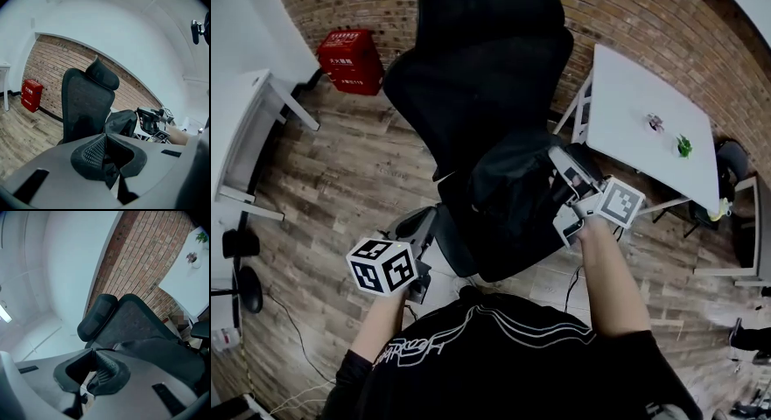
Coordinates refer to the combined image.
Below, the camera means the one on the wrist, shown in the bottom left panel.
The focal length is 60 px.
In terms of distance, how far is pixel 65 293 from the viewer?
116.3cm

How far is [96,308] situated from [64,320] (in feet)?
6.671

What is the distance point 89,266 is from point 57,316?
2067mm

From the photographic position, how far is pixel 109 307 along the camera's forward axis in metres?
0.358

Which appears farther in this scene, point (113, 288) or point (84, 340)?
point (113, 288)

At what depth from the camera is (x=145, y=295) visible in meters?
0.652

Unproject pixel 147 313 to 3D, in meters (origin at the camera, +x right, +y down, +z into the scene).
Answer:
(0.240, -0.013, 0.313)

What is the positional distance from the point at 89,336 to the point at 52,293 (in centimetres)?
197.2

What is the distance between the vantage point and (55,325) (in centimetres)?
169.3

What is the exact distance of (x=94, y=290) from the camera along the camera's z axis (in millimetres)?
944

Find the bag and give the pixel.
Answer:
(160, 353)

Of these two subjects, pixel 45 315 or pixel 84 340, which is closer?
pixel 84 340

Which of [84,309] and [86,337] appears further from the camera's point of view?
[84,309]

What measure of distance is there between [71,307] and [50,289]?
1.021 meters

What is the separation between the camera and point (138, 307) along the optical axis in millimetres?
334

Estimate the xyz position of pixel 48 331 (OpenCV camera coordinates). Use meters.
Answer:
(-1.792, 0.511, 1.470)

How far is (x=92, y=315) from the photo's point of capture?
41.1cm

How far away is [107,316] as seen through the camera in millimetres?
368
